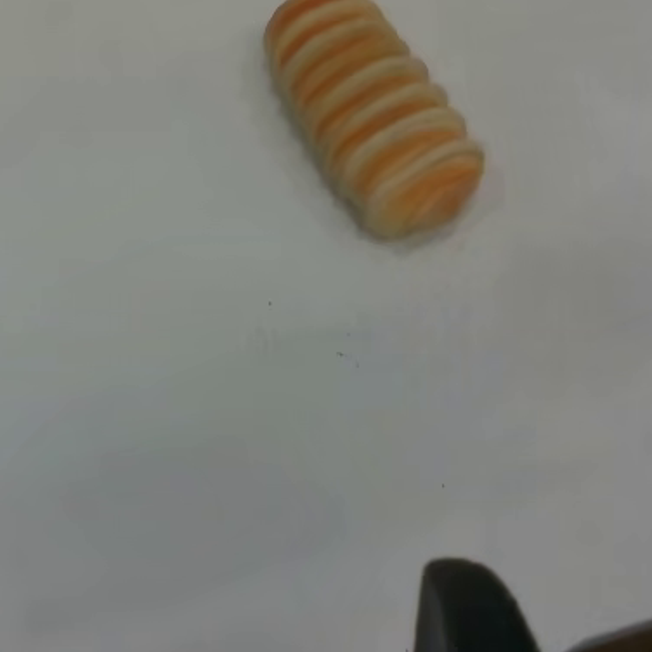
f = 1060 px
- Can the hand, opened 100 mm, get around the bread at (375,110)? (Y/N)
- Y
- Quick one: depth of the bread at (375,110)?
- About 0.49 m from the camera.
